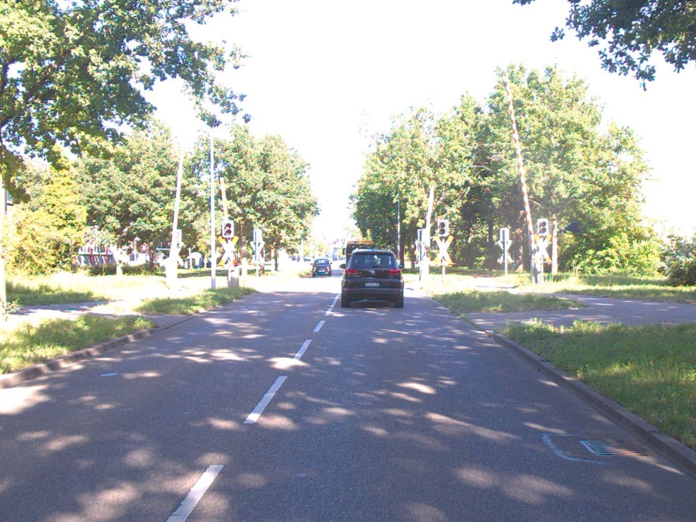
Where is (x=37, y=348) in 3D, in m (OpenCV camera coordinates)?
(-4.86, 1.30, 13.35)

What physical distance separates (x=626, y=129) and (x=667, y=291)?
2211 centimetres

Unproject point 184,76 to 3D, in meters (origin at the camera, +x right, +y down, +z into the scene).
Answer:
(-3.58, -3.86, 18.41)

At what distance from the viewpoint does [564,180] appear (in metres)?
50.5

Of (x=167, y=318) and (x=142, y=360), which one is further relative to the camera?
(x=167, y=318)

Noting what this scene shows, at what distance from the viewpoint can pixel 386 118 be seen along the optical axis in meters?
54.3

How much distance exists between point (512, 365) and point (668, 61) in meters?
4.70

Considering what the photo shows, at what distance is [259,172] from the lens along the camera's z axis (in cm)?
5353

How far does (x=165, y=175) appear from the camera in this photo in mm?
58025

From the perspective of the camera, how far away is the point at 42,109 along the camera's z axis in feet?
59.6

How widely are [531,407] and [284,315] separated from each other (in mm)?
13528

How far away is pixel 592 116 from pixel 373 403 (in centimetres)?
4286

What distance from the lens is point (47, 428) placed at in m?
8.02

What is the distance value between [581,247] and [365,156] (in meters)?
15.9

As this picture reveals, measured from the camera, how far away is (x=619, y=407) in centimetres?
791

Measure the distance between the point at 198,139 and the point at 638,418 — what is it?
53.1m

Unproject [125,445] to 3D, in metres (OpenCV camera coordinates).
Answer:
(-1.85, 1.46, 7.04)

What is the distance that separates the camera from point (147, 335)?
683 inches

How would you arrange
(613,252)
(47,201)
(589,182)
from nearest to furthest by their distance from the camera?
1. (589,182)
2. (47,201)
3. (613,252)

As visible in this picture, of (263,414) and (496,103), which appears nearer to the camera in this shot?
(263,414)

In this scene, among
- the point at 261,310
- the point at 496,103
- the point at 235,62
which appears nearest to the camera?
the point at 235,62

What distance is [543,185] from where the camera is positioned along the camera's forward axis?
47861 mm

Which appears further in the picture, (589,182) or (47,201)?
(47,201)
